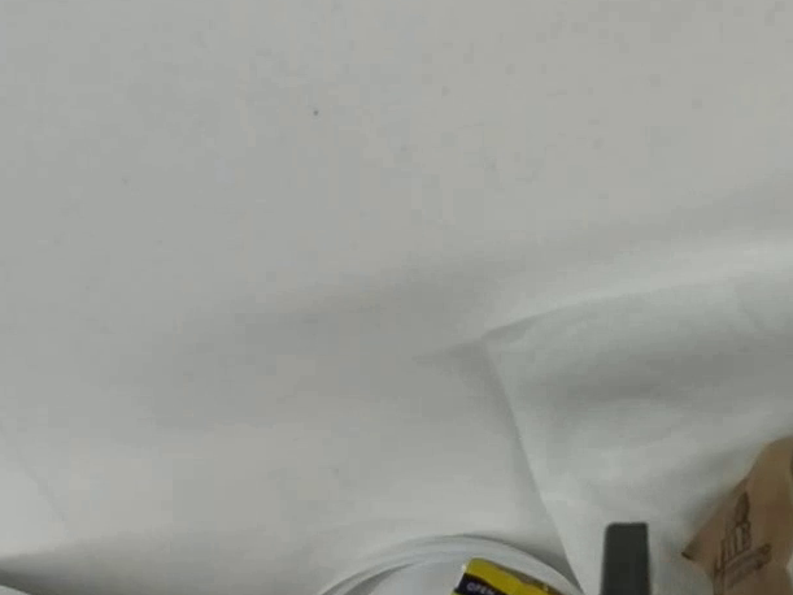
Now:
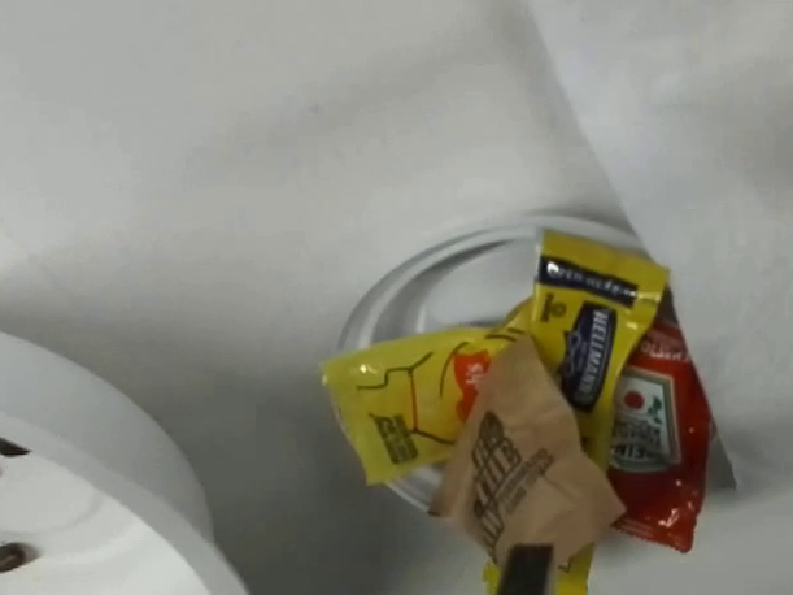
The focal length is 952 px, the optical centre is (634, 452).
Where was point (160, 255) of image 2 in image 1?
[181, 550]
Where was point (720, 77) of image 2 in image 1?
[647, 483]
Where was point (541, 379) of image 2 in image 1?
out of view
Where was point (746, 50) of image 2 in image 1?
[669, 467]
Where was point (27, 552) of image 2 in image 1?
out of view
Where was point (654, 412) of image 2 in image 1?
out of view
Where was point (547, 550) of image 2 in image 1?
on the gripper
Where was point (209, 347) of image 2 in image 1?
out of view
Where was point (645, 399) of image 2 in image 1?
out of view
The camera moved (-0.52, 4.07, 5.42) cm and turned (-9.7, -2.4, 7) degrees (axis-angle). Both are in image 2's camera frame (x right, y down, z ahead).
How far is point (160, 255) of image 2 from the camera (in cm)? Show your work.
Same point in image 1: (181, 550)
Lens distortion: small
With the camera's turn undone = (181, 550) rotated by (9.7, 2.4, -7) degrees = (237, 439)
Shift in y = 439 - 255 = 184 px
Pixels from centre = 439 - 452 = -13 px
Depth = (focal length · move down - pixels from centre · move ahead) / shift = (952 · 4.07 - (-13) · 5.42) / 184 = (3874.64 - (-70.46)) / 184 = 3945.1 / 184 = 21.4 cm
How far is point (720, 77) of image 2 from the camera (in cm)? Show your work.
Same point in image 1: (647, 483)
Lens distortion: small
With the camera's turn undone = (647, 483) rotated by (9.7, 2.4, -7) degrees = (681, 317)
Shift in y = 317 - 77 = 240 px
Pixels from centre = 317 - 452 = -135 px
Depth = (focal length · move down - pixels from centre · move ahead) / shift = (952 · 4.07 - (-135) · 5.42) / 240 = (3874.64 - (-731.7)) / 240 = 4606.34 / 240 = 19.2 cm
